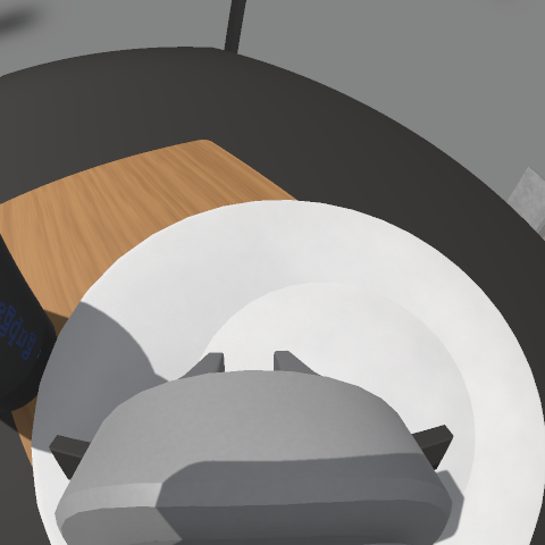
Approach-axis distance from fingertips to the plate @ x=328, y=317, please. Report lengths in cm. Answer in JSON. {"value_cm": 4}
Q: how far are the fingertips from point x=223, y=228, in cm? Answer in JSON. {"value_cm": 8}
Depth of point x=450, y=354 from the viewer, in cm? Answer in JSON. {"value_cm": 14}
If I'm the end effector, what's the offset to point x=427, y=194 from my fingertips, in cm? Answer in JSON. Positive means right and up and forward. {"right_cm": 21, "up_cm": 8, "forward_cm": 20}
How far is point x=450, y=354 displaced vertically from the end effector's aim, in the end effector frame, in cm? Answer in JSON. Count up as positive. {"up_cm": -2}
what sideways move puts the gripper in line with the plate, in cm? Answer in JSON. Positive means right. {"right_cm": 4}
